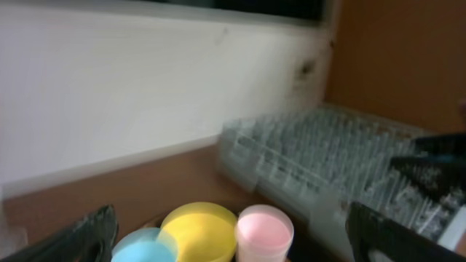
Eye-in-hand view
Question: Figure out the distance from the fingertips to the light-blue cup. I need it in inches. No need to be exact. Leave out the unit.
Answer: 10

